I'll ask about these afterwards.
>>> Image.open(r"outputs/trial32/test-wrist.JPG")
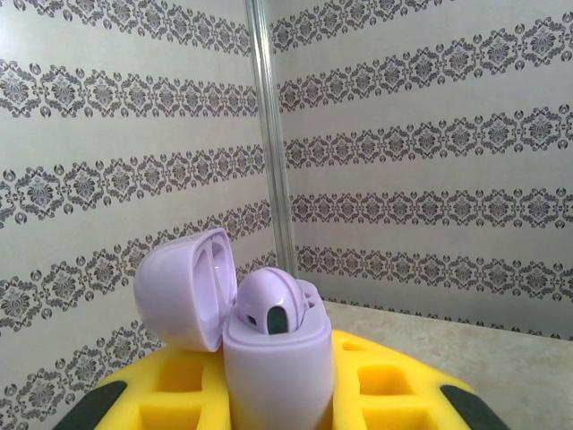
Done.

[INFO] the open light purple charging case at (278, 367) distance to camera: 57 millimetres.
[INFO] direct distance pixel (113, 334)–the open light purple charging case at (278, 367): 589 millimetres.
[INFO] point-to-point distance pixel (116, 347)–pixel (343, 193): 543 millimetres.
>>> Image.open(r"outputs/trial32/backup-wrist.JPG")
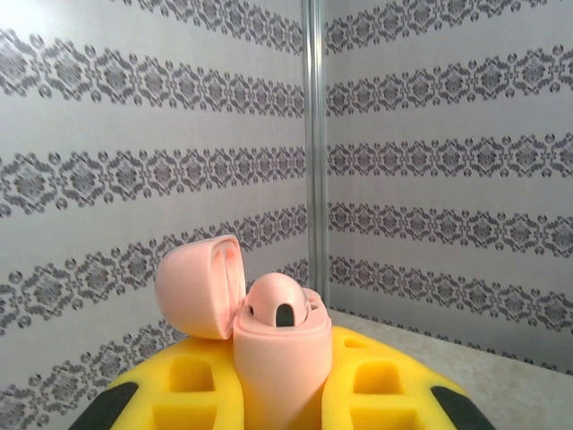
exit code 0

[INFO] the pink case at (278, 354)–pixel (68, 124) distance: 482 millimetres.
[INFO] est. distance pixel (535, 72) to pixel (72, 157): 707 millimetres.
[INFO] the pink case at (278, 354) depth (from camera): 63 millimetres.
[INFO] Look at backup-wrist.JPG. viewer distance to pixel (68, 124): 439 millimetres.
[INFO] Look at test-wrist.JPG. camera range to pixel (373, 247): 794 millimetres.
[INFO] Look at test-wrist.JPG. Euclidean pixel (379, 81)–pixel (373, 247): 351 millimetres.
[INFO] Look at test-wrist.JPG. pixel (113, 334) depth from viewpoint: 557 millimetres.
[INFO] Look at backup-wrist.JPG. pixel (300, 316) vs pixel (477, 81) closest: Pixel (300, 316).
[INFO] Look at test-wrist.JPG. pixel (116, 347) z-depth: 560 millimetres.
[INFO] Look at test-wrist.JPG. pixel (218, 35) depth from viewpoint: 740 millimetres.
